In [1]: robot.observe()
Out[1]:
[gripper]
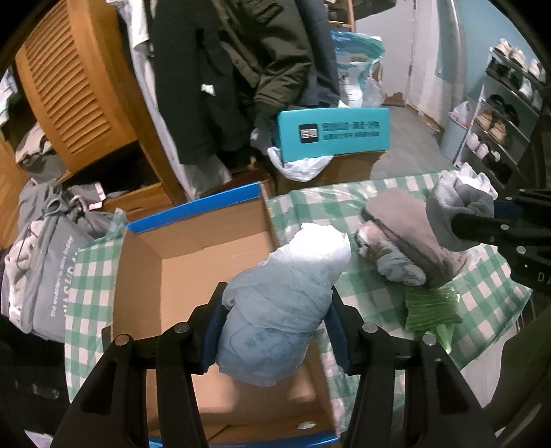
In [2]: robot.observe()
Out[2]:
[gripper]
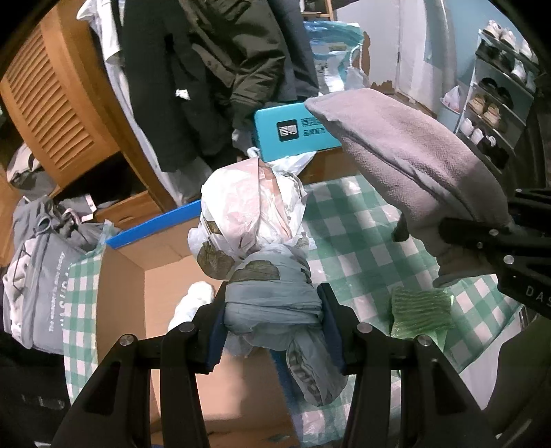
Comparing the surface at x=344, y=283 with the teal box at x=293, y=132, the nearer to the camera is the surface at x=344, y=283.
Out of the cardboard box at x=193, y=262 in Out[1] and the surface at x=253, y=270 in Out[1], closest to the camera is the surface at x=253, y=270 in Out[1].
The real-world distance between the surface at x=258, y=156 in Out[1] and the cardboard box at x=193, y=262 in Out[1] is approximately 64.7cm.
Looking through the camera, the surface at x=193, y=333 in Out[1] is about 7.3cm away.
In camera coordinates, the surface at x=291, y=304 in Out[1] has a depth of 8.4cm.
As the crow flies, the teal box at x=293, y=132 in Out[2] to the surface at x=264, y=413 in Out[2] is 55.9cm.
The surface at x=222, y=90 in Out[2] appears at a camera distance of 48.0cm.
